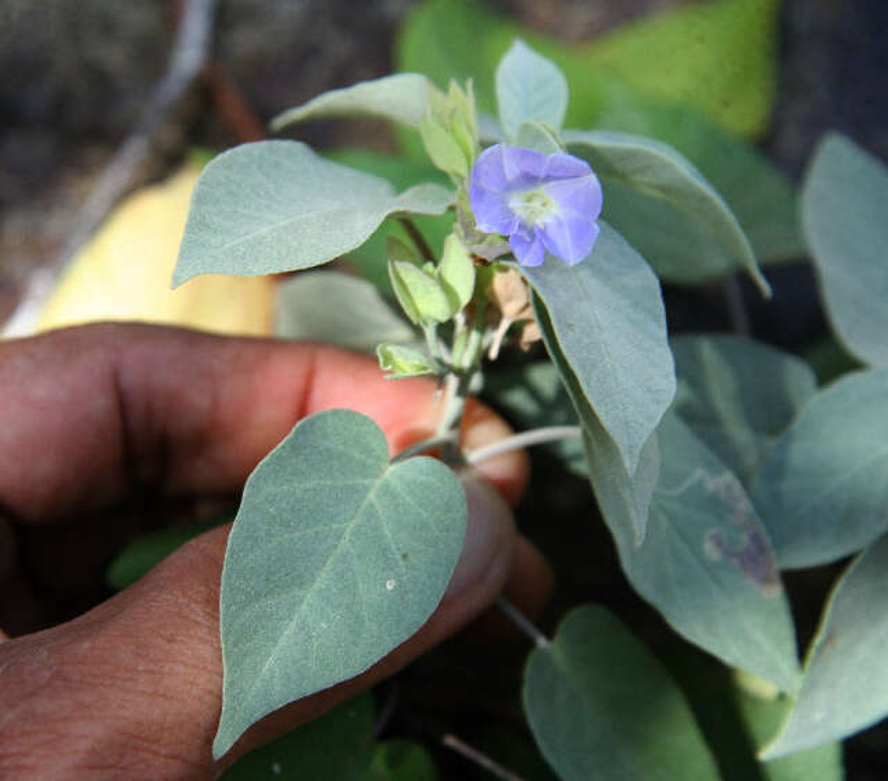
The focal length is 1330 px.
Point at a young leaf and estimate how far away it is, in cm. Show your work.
Location: (330, 565)
Edges: (217, 756), (386, 443)
Apparent size = √((386 - 217)² + (756 - 443)²) = 356 px
Actual size ≈ 5.1 cm
Distance from the camera = focal length × actual size / apparent size = 1330 × 5.1 / 356 = 19.1 cm
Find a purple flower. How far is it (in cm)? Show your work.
Location: (536, 203)
Edges: (472, 168), (597, 235)
Apparent size = √((597 - 472)² + (235 - 168)²) = 142 px
Actual size ≈ 2.0 cm
Distance from the camera = focal length × actual size / apparent size = 1330 × 2.0 / 142 = 18.7 cm
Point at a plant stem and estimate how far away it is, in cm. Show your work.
Location: (523, 441)
Edges: (465, 457), (582, 429)
Apparent size = √((582 - 465)² + (457 - 429)²) = 120 px
Actual size ≈ 2.2 cm
Distance from the camera = focal length × actual size / apparent size = 1330 × 2.2 / 120 = 24.4 cm
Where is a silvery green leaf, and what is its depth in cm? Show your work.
Location: (688, 540)
Edges: (534, 303), (792, 690)
Apparent size = √((792 - 534)² + (690 - 303)²) = 465 px
Actual size ≈ 8.1 cm
Distance from the camera = focal length × actual size / apparent size = 1330 × 8.1 / 465 = 23.2 cm
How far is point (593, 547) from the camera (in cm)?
33.3
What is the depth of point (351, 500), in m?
0.20
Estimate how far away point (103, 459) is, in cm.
27.6
